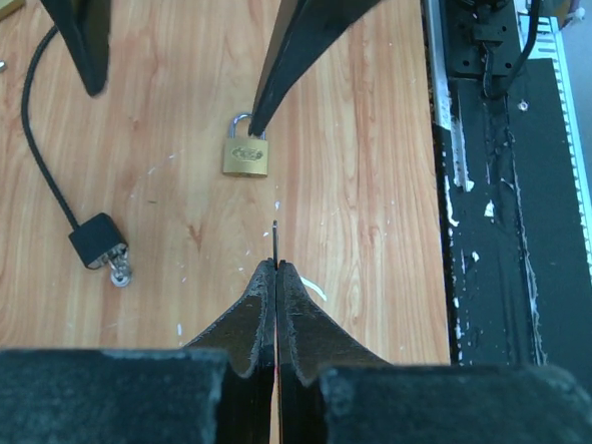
(1) From the camera, how far is the key at <274, 235>, in inches? Reply in plain English.
Solution: The key at <274, 235> lies at roughly 13.6 inches from the camera.
(2) Has the surface at <302, 46> got more than 4 inches of space between it and the camera? Yes or no?
Solution: Yes
(3) Less than 8 inches from the camera: is that where the surface at <439, 348> is? Yes or no?
Solution: No
(4) Depth reading at the surface at <585, 80>, in inches? Reply in plain English.
Solution: The depth of the surface at <585, 80> is 16.4 inches.
